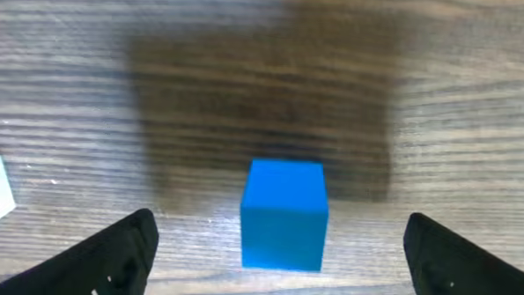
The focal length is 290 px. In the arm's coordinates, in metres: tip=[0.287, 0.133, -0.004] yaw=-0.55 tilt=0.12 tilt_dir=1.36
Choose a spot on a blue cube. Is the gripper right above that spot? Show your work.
Blue cube: pixel (284, 213)
Going straight down, the gripper lands at: (280, 228)
Gap right in the picture ≈ 0.002 m
Gap up in the picture ≈ 0.014 m
Picture right, in the arm's axes = (cos(yaw), sin(yaw)) = (cos(-0.55), sin(-0.55)) = (0.853, -0.523)
Picture up, in the arm's axes = (-sin(yaw), cos(yaw)) = (0.523, 0.853)
Move = gap right × picture right + gap up × picture up = 0.002 × (0.853, -0.523) + 0.014 × (0.523, 0.853) = (0.009, 0.011) m
Goal = tip + move = (0.287, 0.133) + (0.009, 0.011) = (0.296, 0.144) m
Distance to move = √(0.009² + 0.011²) = 0.014 m
Lined up (within 0.02 m)? 0.014 < 0.02, so yes
